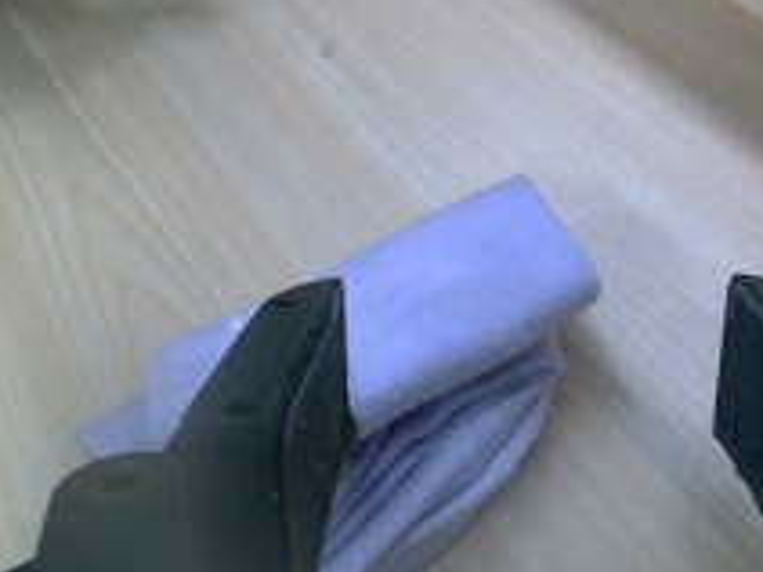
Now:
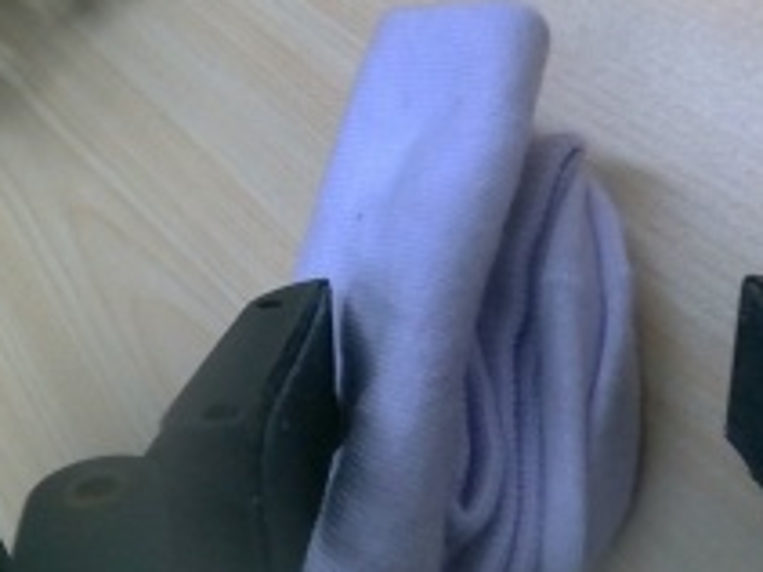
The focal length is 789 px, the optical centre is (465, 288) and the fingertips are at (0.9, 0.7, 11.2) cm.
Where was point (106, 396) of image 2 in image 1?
[72, 362]
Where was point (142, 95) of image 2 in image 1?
[176, 113]
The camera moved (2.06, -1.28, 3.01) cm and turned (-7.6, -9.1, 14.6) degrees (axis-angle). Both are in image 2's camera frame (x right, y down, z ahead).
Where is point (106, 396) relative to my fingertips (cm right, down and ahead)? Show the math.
Same point in image 1: (72, 362)
Lens distortion: small
With the camera's turn undone = (72, 362) rotated by (7.6, 9.1, -14.6) degrees = (236, 331)
Parallax in x = 236 - 106 = 130 px
Pixels from centre = 236 - 465 = -229 px
Depth = (focal length * move right - pixels from centre * move ahead) / parallax = (789 * 2.06 - (-229) * 3.01) / 130 = (1625.34 - (-689.29)) / 130 = 2314.63 / 130 = 17.8 cm
Right of the camera = (x - centre x) * depth / focal length = (106 - 465) * 17.8 / 789 = -8.1 cm
Down from the camera = (y - centre y) * depth / focal length = (396 - 288) * 17.8 / 789 = 2.4 cm
From the fingertips = (right, down, depth) - fingertips = (-8.1, 2.4, 17.8) - (0.9, 0.7, 11.2) = (-9.0, 1.7, 6.6) cm
Between the fingers? no
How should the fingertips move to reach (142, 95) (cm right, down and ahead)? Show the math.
Same point in image 1: (176, 113)
Lens distortion: small
With the camera's turn undone = (176, 113) rotated by (7.6, 9.1, -14.6) degrees = (257, 75)
Parallax in x = 257 - 142 = 115 px
Pixels from centre = 257 - 465 = -208 px
Depth = (focal length * move right - pixels from centre * move ahead) / parallax = (789 * 2.06 - (-208) * 3.01) / 115 = (1625.34 - (-626.08)) / 115 = 2251.42 / 115 = 19.6 cm
Right of the camera = (x - centre x) * depth / focal length = (142 - 465) * 19.6 / 789 = -8.0 cm
Down from the camera = (y - centre y) * depth / focal length = (95 - 288) * 19.6 / 789 = -4.8 cm
From the fingertips = (right, down, depth) - fingertips = (-8.0, -4.8, 19.6) - (0.9, 0.7, 11.2) = (-8.9, -5.5, 8.4) cm
Between the fingers? no
